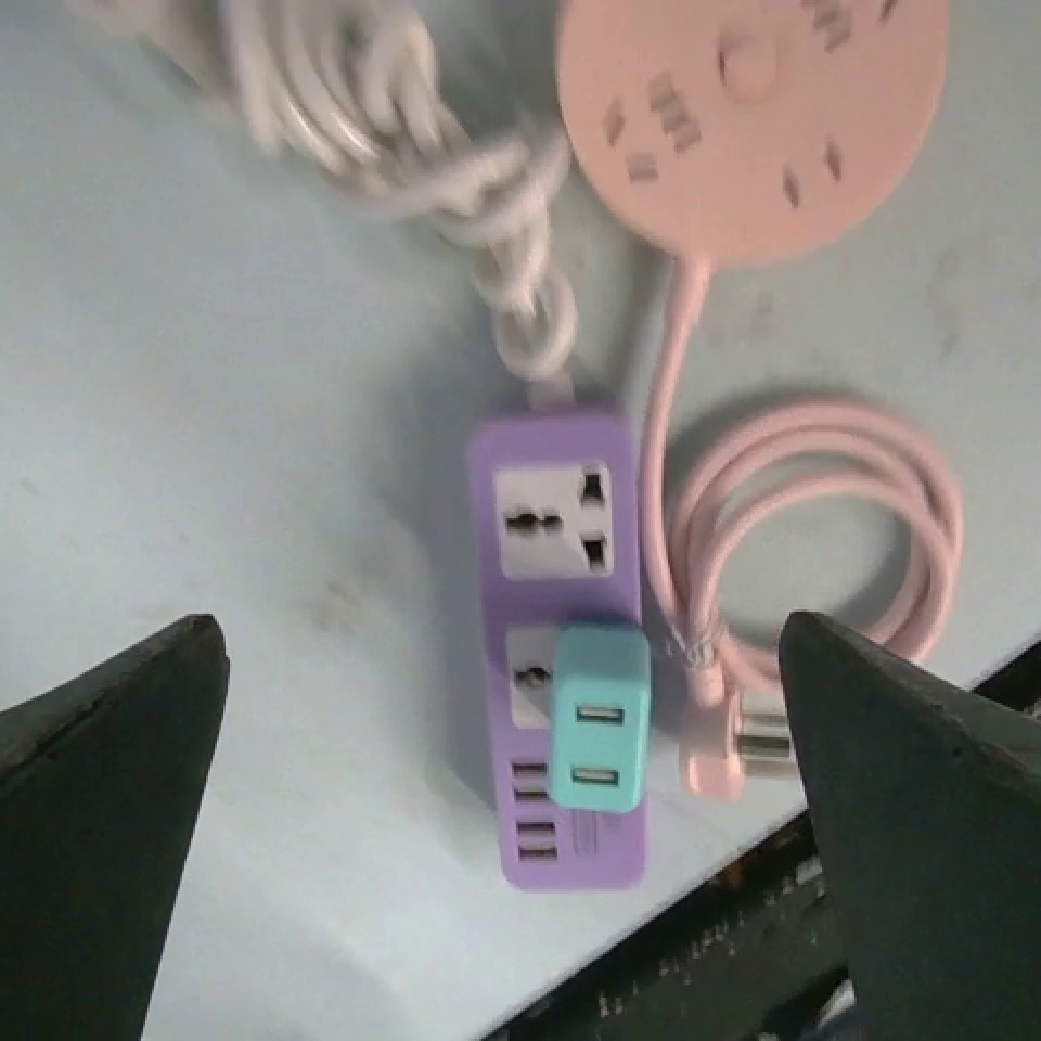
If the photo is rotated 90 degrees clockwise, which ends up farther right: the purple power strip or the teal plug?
the purple power strip

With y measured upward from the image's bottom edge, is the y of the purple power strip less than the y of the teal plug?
no

